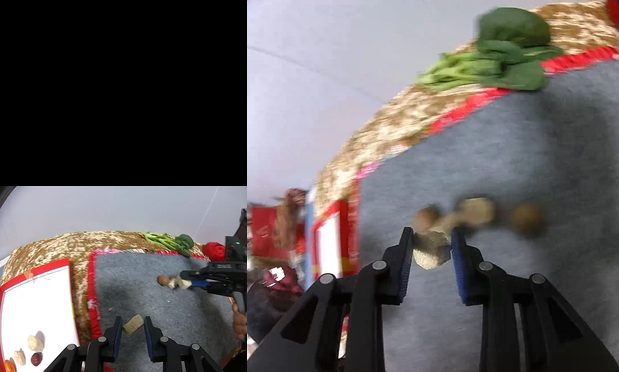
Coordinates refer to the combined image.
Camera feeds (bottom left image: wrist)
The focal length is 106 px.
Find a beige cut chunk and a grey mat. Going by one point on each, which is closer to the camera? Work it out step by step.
Beige cut chunk: pixel (133, 325), depth ≈ 11.5 cm
Grey mat: pixel (134, 282), depth ≈ 21.7 cm
Depths: 11.5 < 21.7
Closer: beige cut chunk
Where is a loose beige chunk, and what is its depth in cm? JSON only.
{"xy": [172, 283], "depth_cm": 22.8}
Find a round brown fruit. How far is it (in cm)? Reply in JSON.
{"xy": [163, 280], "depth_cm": 22.8}
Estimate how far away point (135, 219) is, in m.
0.303
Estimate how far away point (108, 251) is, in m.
0.242
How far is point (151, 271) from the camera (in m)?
0.246
